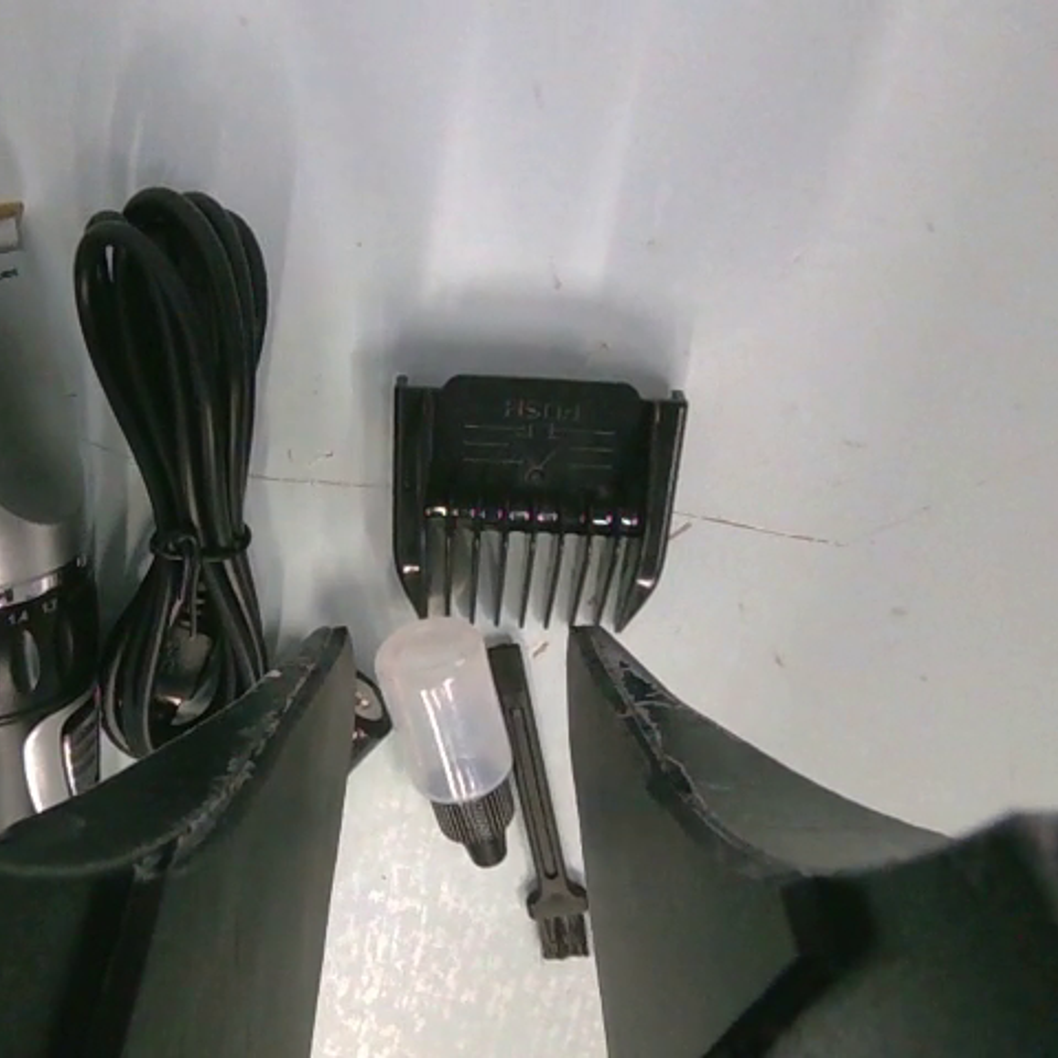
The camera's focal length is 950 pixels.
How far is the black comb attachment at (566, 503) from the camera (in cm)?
16.5
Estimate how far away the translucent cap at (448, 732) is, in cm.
18.0
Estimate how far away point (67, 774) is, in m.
0.167
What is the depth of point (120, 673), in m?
0.172
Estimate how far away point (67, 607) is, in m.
0.158
